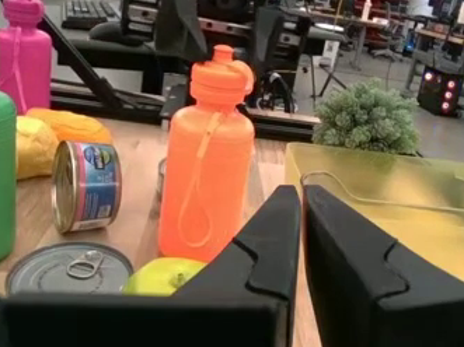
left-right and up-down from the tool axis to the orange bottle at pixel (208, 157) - Left 4.8 cm, down 8.8 cm
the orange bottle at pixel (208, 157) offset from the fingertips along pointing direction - 21.8 cm
